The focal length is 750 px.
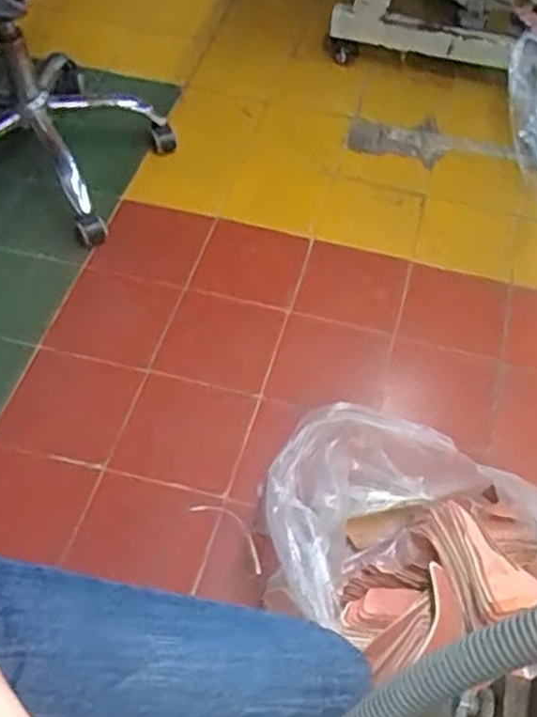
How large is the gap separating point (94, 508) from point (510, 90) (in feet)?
3.801

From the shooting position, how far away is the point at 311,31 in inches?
67.13

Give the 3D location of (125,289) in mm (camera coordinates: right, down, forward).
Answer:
(-252, -119, 1347)

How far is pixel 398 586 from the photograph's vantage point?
0.890 metres

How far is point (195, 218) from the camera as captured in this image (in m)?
1.466

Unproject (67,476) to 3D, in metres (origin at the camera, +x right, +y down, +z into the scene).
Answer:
(-0.315, 0.187, 1.174)

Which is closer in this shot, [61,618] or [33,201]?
[61,618]

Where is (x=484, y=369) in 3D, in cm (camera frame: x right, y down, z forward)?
(37.7, 2.0, 128.7)

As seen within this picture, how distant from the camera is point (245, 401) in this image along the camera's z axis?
4.087ft

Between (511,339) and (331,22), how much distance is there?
0.838m

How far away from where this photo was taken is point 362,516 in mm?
1064

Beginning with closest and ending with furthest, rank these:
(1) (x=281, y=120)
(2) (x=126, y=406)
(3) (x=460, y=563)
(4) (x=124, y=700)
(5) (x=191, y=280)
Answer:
1. (4) (x=124, y=700)
2. (3) (x=460, y=563)
3. (2) (x=126, y=406)
4. (5) (x=191, y=280)
5. (1) (x=281, y=120)

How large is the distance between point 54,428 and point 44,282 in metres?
0.294

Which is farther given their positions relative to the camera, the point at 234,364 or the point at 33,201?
the point at 33,201

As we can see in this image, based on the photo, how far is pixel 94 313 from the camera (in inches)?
52.16

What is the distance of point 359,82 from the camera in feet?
5.523

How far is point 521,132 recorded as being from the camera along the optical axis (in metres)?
1.494

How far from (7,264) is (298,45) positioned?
795 mm

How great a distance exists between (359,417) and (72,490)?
0.476m

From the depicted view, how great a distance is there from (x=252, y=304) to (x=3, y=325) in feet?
1.413

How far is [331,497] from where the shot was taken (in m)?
0.990

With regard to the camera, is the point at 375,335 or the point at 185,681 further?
the point at 375,335

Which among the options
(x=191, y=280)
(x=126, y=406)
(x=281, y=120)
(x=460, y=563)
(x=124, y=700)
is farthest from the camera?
(x=281, y=120)
